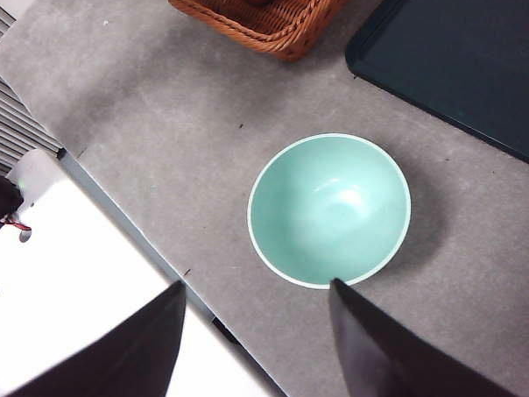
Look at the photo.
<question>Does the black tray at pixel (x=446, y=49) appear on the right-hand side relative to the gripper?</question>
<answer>yes</answer>
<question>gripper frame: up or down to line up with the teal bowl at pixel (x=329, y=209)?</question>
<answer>Shift down.</answer>
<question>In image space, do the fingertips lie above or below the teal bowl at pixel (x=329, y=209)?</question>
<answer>In the photo, the fingertips are below the teal bowl at pixel (x=329, y=209).</answer>
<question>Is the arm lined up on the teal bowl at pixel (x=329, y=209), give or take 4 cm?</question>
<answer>no</answer>
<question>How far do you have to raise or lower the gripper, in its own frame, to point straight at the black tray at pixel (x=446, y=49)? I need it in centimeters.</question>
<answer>Move the gripper 6.7 cm up.</answer>
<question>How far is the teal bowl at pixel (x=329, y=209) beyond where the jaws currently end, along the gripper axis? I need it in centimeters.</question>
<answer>20.9 cm ahead.</answer>
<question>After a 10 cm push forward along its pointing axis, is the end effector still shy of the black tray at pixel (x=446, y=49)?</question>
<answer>yes</answer>
